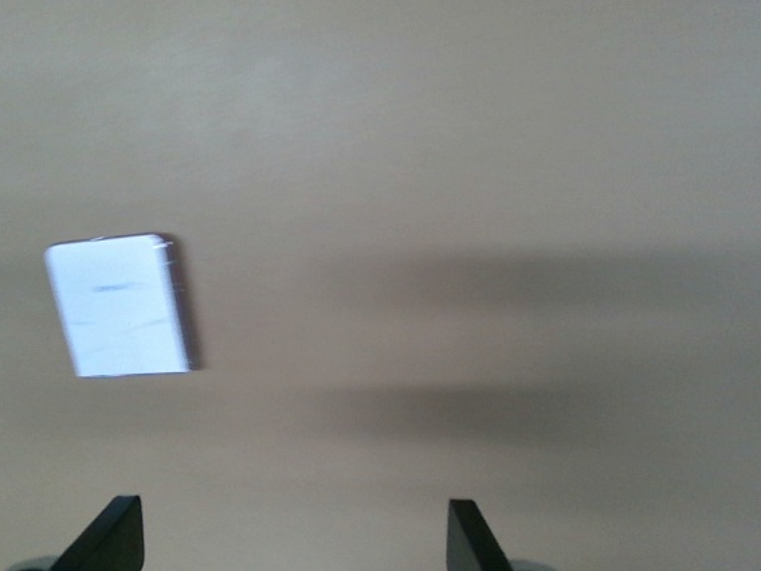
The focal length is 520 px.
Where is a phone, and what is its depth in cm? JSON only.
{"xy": [120, 305], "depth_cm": 30.0}
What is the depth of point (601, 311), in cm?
28.8
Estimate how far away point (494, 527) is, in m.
0.331
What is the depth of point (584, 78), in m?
0.259
